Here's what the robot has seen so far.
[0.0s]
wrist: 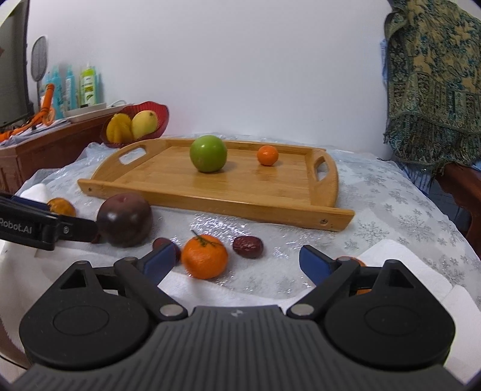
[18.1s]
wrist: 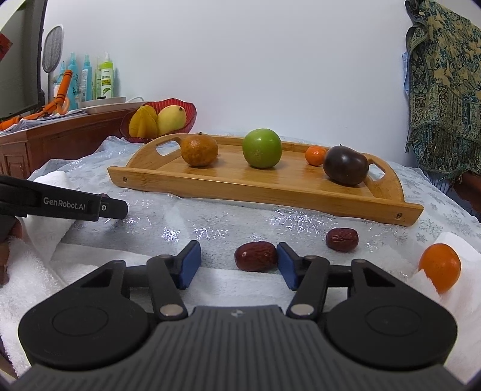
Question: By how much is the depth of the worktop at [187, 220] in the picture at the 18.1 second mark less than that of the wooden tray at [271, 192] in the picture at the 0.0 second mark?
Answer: 7.9 centimetres.

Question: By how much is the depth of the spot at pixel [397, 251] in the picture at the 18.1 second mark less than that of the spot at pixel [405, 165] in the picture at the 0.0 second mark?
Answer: 33.6 centimetres.

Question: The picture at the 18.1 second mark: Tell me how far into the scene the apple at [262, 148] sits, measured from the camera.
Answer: 29.9 centimetres.

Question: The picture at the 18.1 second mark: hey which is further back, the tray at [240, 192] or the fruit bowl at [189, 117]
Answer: The fruit bowl.

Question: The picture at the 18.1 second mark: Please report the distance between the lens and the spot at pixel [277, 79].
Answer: 65.4 centimetres.

